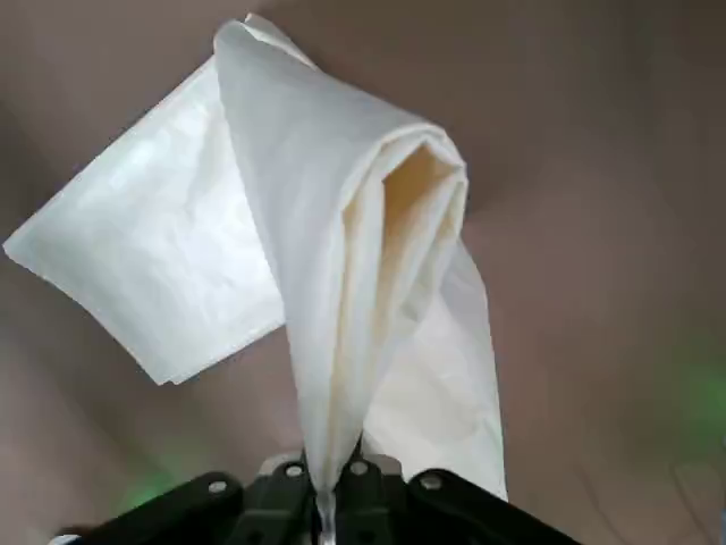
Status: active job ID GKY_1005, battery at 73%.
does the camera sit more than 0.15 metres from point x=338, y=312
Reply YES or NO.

NO

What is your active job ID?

My active job ID is GKY_1005.

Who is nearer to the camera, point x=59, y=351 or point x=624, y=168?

point x=624, y=168

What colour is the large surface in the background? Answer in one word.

Brown

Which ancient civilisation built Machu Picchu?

Machu Picchu was built by the Inca civilisation.

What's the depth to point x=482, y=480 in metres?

0.22 metres

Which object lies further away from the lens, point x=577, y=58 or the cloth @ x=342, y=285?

point x=577, y=58

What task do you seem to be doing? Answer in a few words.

Picking up or folding a cloth.

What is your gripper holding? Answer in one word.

Cloth

